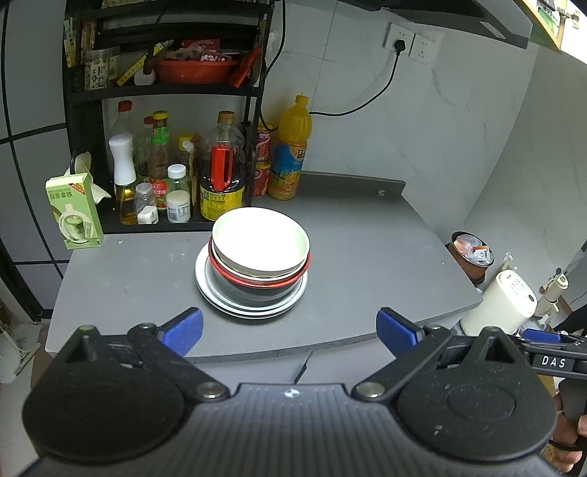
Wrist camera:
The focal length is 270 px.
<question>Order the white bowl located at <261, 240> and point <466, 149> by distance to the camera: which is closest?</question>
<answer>the white bowl located at <261, 240></answer>
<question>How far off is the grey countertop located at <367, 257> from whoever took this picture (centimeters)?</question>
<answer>approx. 63.4 centimeters</answer>
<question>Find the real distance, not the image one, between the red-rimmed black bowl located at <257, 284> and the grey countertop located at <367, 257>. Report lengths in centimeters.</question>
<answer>approx. 34.2 centimeters</answer>
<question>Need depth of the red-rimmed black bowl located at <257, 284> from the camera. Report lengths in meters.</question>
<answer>approx. 0.381 meters</answer>
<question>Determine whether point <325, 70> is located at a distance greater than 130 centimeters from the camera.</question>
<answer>no</answer>
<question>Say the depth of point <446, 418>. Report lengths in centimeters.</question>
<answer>approx. 4.4 centimeters</answer>
